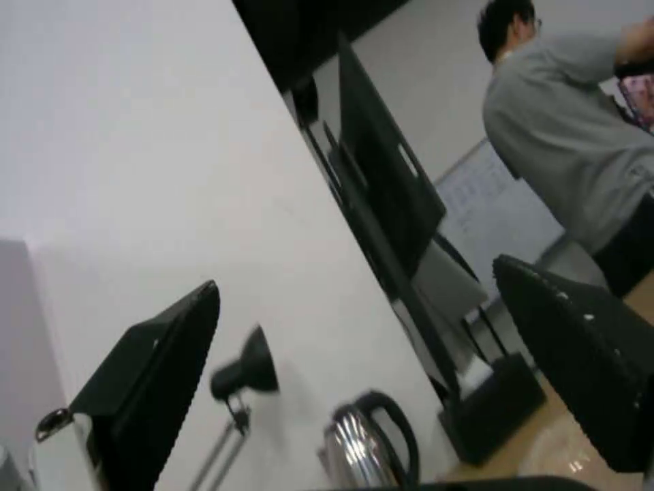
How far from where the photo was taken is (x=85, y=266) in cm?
98.1

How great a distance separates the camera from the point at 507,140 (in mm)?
1528

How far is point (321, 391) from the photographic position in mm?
894

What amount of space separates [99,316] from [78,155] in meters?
0.419

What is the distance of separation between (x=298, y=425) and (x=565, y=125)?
4.389 ft

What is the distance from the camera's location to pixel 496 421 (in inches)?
29.65

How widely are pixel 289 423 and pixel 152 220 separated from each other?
60.8 cm

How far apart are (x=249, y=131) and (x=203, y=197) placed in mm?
209

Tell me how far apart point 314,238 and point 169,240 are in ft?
1.417

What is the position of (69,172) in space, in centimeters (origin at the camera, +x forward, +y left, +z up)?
(104.9, 83.8, 19.2)

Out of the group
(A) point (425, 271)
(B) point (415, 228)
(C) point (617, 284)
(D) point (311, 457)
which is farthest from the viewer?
(A) point (425, 271)

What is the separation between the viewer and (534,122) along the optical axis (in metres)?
1.390

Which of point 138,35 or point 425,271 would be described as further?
point 425,271

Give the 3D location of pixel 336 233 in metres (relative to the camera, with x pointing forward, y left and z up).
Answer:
(0.959, -0.021, 0.038)

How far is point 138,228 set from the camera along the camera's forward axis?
99.3cm

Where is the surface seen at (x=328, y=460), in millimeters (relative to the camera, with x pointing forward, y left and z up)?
(767, 3, -363)

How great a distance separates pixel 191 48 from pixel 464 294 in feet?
5.739

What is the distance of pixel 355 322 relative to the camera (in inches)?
36.16

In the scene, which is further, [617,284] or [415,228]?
[617,284]

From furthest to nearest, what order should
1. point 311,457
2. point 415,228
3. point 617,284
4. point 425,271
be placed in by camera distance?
point 425,271 → point 617,284 → point 415,228 → point 311,457

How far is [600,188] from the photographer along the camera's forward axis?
1291 millimetres

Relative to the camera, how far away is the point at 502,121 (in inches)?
59.70

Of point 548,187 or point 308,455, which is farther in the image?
point 548,187
